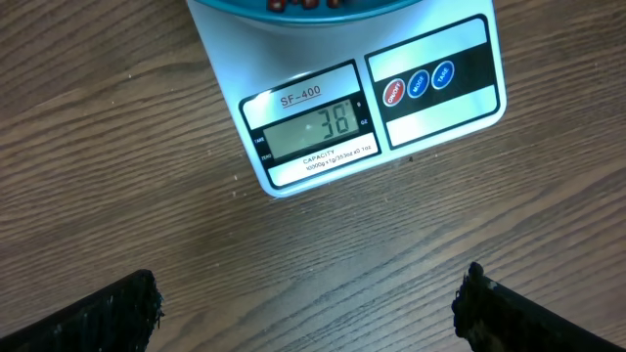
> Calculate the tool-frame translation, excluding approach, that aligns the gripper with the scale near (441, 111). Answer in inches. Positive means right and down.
(2.9, -1.0)
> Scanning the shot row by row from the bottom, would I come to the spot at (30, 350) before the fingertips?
yes
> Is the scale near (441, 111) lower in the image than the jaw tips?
no
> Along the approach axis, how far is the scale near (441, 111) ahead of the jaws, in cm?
11.0
